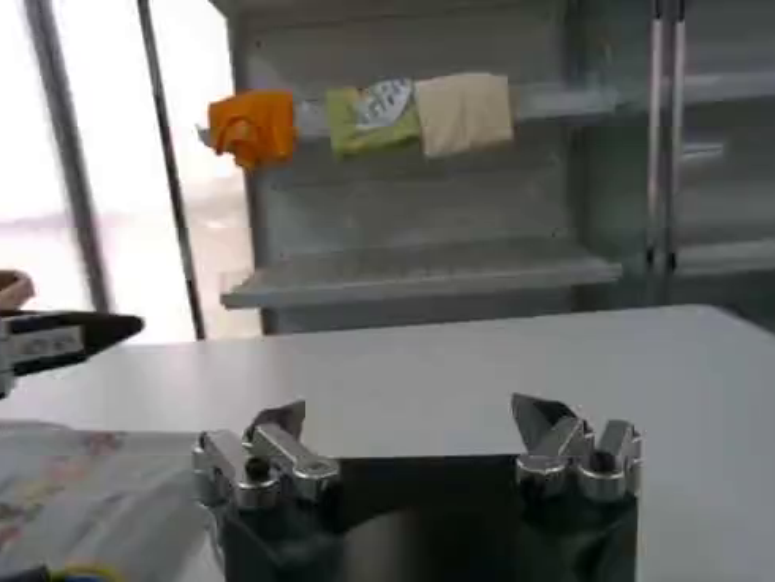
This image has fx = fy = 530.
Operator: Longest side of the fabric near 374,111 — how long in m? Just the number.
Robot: 0.189
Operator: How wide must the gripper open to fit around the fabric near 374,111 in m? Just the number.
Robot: 0.130
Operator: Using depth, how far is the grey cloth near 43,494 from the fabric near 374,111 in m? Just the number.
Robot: 0.931
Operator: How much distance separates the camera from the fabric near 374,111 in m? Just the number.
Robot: 1.093
